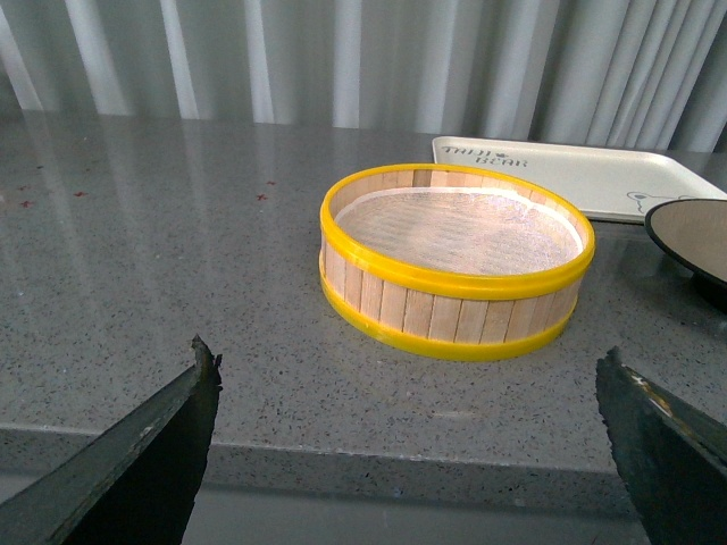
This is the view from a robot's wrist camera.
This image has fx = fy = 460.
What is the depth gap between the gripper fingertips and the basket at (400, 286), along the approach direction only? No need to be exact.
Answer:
18 cm
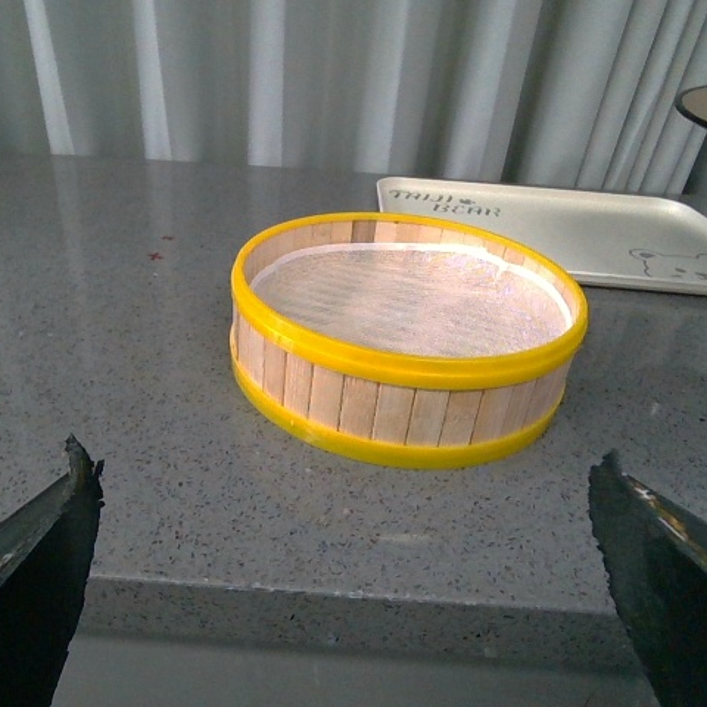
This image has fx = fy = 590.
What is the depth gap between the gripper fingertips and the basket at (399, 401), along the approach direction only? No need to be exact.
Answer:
16 cm
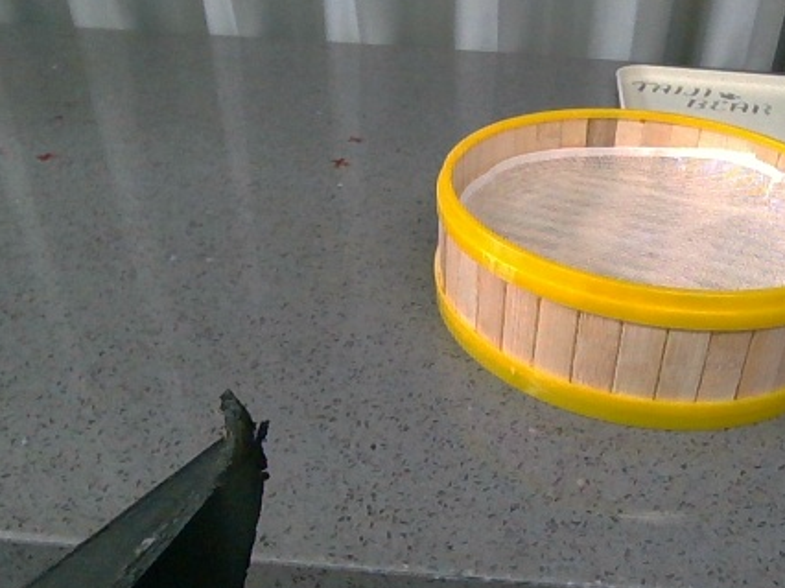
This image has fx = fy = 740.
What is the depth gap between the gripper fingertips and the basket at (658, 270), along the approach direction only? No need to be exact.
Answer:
25 cm
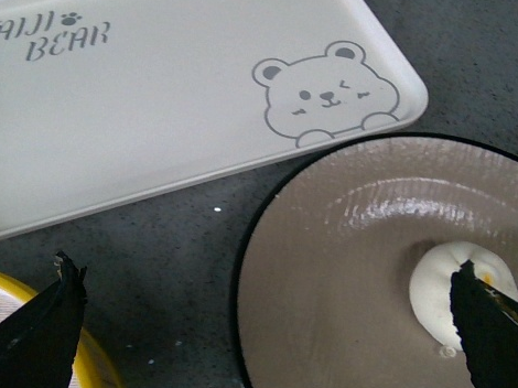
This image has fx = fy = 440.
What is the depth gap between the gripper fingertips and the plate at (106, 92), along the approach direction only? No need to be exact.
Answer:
29 cm
